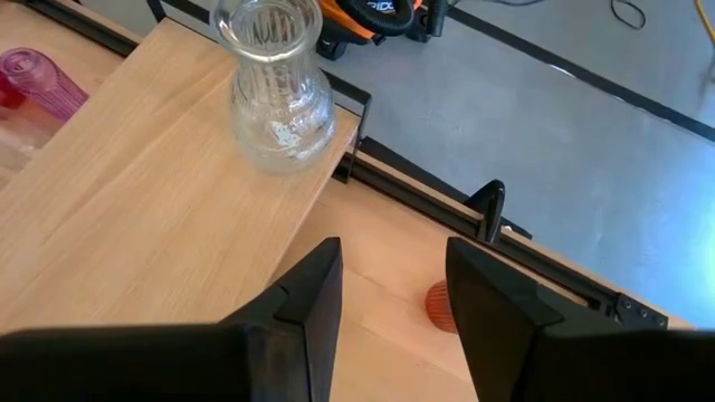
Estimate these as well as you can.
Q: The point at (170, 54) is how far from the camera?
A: ~0.304 m
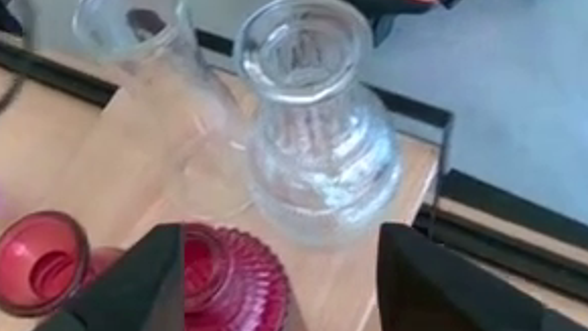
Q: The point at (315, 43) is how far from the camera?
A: ~0.243 m
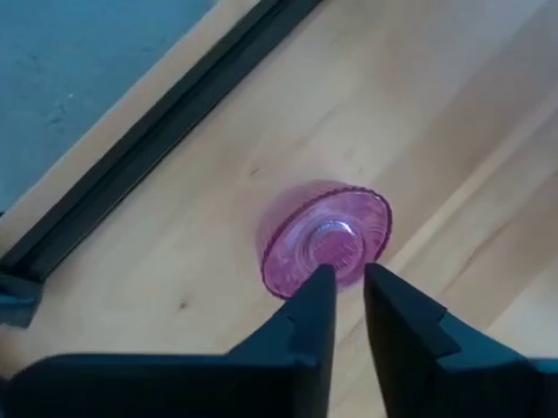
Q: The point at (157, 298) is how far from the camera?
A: ~0.229 m
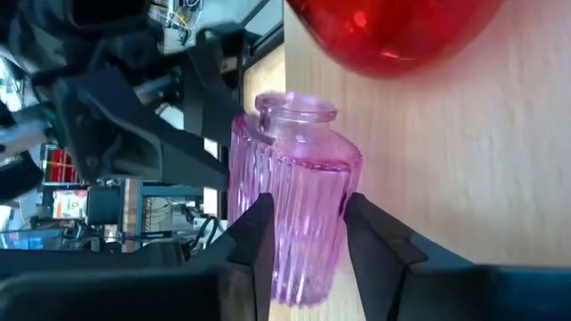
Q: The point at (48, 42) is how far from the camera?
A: ~0.150 m
